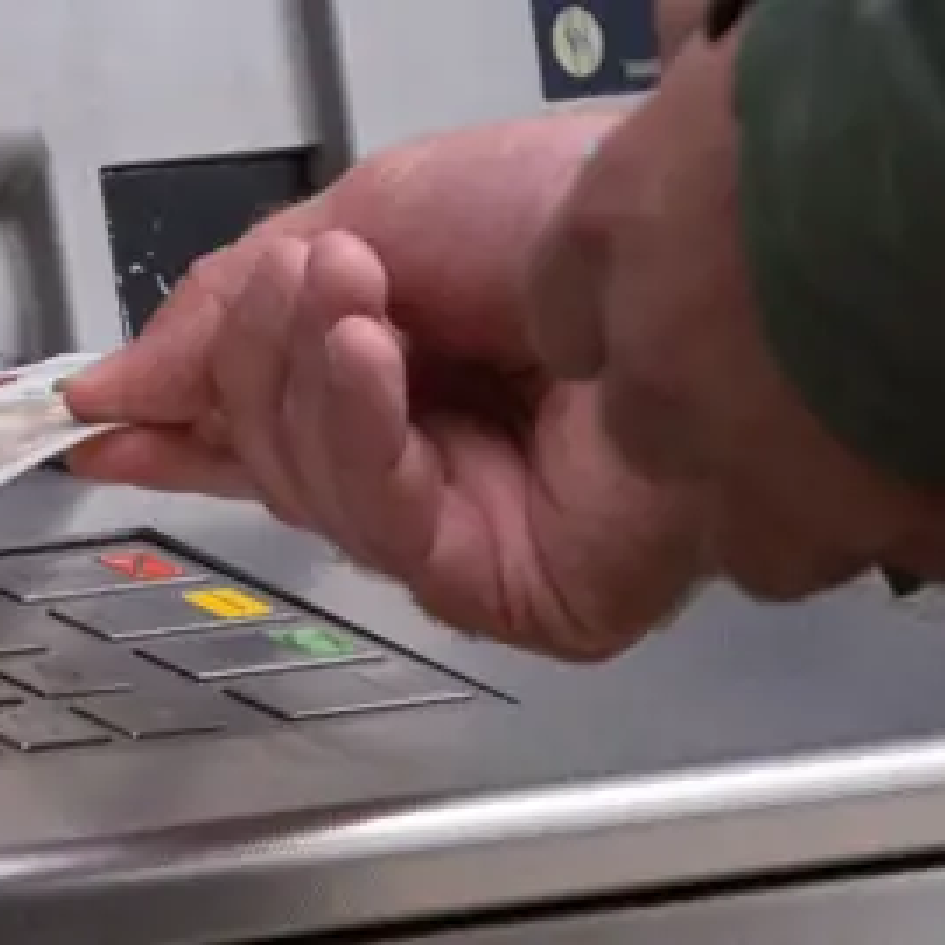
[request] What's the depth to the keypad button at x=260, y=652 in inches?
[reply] roughly 34.7 in
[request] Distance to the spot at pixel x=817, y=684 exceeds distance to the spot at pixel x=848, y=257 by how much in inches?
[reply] roughly 10.0 in
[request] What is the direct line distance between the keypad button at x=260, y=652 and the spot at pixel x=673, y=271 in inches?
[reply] roughly 10.6 in
